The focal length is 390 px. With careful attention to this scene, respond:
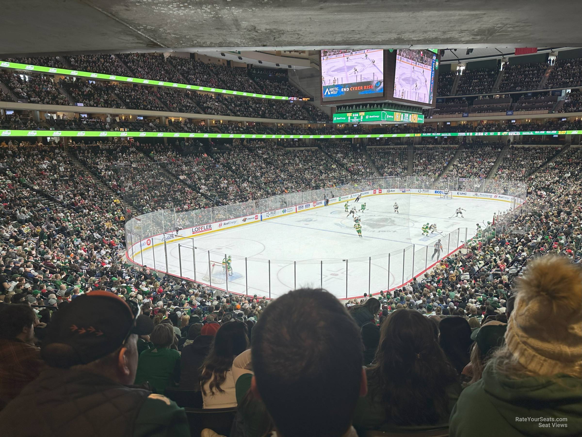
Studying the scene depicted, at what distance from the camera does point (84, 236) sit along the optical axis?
18906mm

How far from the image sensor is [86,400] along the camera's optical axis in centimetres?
144

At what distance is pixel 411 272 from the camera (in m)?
15.8

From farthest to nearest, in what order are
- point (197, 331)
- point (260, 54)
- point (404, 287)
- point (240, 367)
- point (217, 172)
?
point (260, 54)
point (217, 172)
point (404, 287)
point (197, 331)
point (240, 367)

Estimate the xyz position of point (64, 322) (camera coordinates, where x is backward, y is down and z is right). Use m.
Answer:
(-1.61, 0.43, -0.93)

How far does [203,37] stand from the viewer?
12.8ft

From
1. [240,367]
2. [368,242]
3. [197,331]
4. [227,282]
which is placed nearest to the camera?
[240,367]

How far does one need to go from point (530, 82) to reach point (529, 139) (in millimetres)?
7324

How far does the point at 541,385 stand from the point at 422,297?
10.4 meters

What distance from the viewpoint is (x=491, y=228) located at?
794 inches

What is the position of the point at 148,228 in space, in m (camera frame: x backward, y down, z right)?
(-20.14, 0.50, -7.32)

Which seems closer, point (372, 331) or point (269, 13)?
point (269, 13)

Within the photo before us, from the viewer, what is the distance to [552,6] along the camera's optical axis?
2.90 m

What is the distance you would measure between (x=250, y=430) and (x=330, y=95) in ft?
86.7

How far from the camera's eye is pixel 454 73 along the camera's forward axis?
59.0m

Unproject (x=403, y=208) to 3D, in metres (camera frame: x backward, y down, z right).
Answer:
(-25.34, -0.63, 7.26)

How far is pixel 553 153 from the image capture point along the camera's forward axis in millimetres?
45438

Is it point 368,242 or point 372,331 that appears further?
point 368,242

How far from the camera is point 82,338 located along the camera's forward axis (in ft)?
5.23

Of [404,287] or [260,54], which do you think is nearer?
[404,287]

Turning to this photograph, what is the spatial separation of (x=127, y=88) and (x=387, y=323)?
40259 millimetres

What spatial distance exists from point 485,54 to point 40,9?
61521mm

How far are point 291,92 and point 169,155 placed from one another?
25272 millimetres
